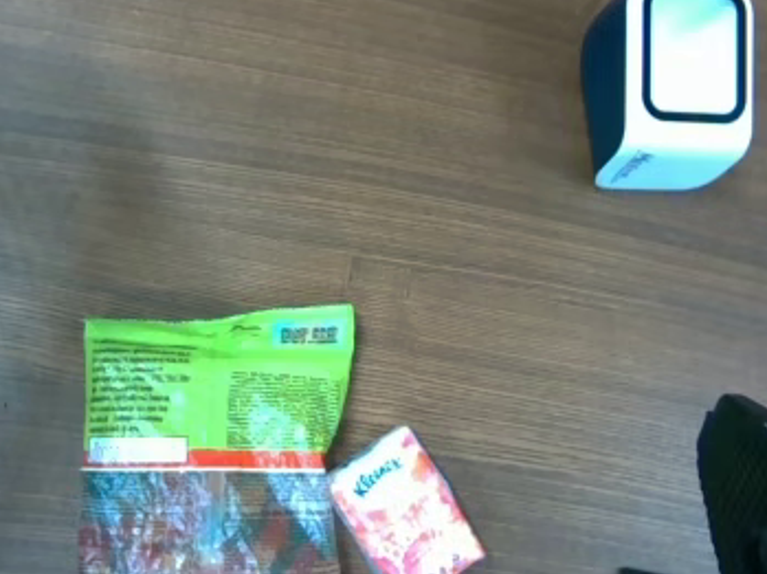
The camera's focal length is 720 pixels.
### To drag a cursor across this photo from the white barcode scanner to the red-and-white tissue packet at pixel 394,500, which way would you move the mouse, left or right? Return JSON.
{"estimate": "left"}

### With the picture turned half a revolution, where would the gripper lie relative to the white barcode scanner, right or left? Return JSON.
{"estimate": "right"}

